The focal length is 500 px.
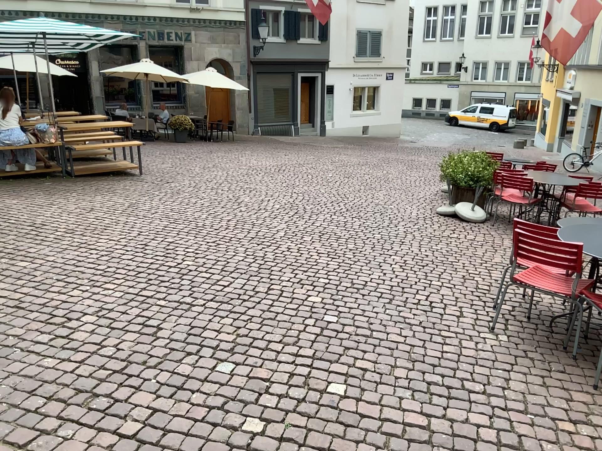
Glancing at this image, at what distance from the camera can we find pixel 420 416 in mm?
2406

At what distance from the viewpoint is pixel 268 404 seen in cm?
241

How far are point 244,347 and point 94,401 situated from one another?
88 cm

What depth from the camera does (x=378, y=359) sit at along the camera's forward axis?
2896 millimetres

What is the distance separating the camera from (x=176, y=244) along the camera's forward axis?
4.75m

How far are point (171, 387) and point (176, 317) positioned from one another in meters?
0.81

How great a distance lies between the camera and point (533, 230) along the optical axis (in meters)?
3.31

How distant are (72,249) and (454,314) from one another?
3253 millimetres

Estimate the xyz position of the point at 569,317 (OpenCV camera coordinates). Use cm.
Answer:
(200, 67, 367)

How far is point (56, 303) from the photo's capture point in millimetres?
3336

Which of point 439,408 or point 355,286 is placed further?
point 355,286

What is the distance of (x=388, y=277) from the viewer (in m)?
4.24

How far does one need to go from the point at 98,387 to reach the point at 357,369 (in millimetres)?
1350

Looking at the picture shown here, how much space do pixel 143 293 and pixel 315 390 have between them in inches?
63.4

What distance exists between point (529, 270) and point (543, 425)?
114 cm

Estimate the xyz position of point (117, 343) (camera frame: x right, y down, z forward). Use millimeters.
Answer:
(-1027, 675, 2877)

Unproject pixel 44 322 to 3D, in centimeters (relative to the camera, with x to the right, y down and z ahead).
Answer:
(-154, 59, 307)

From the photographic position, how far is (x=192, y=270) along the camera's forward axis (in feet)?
13.5

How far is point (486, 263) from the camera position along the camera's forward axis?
4.84 m
